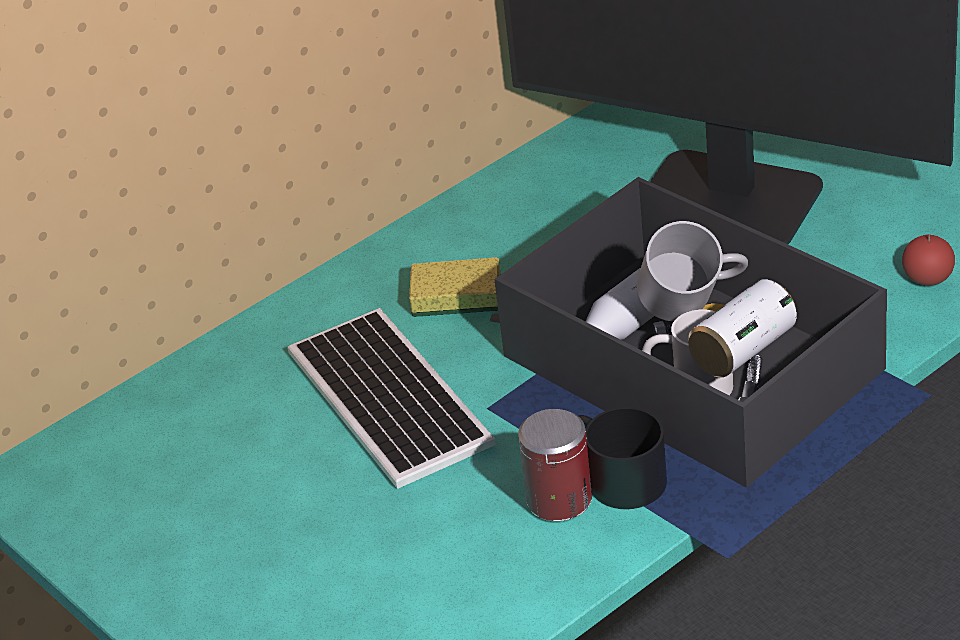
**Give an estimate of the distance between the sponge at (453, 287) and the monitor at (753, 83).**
About 1.5 feet.

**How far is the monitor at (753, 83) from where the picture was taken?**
I'd say 9.1 feet.

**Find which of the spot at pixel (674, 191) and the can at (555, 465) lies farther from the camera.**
It would be the spot at pixel (674, 191).

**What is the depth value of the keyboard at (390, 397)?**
8.7 feet or so.

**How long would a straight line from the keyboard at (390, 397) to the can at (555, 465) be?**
Somewhere around 1.0 feet.

